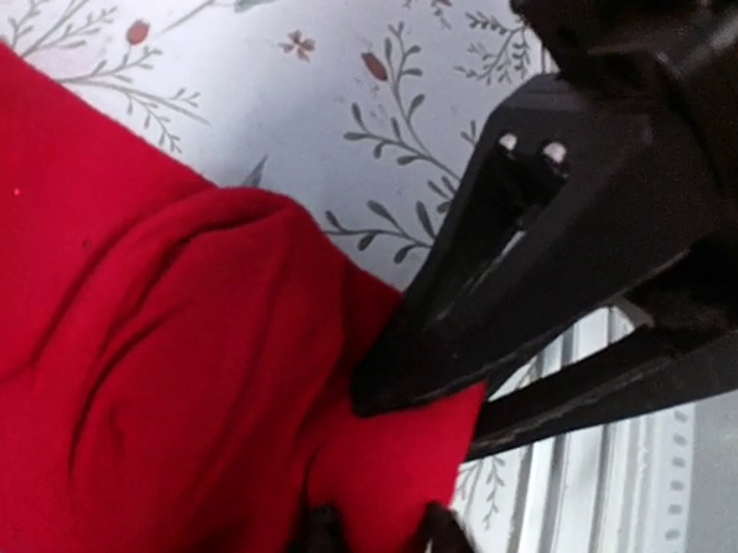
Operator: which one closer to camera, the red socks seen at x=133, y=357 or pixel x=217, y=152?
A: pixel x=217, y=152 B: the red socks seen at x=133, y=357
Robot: B
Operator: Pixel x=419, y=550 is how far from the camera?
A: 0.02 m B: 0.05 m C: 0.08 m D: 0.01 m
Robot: C
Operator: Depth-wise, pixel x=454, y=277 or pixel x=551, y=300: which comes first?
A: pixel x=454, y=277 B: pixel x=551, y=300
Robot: B
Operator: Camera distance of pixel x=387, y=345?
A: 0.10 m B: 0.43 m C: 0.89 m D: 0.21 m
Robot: A
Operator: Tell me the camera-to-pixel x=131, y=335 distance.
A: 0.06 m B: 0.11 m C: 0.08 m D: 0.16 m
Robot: C
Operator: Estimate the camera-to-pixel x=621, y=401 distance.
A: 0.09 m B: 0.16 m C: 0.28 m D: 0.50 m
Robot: A
